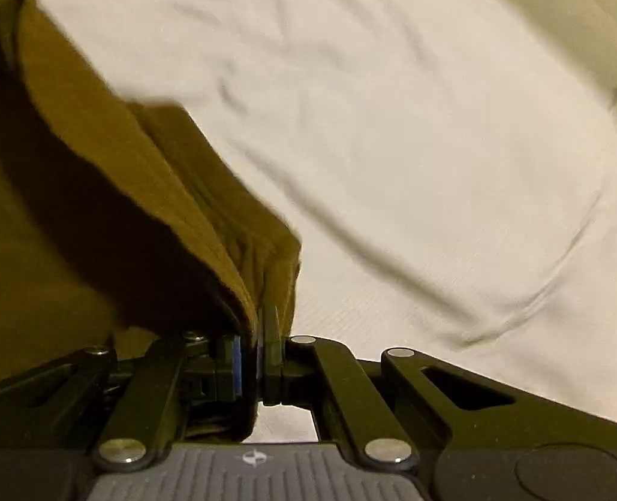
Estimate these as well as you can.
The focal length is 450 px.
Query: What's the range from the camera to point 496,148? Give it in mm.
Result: 421 millimetres
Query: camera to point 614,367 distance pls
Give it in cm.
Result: 30.0 centimetres
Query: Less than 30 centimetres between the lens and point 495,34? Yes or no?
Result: no
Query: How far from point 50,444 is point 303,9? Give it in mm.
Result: 459 millimetres
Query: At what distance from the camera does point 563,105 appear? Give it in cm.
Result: 58.0 centimetres
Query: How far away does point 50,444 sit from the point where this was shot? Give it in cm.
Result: 5.3 centimetres
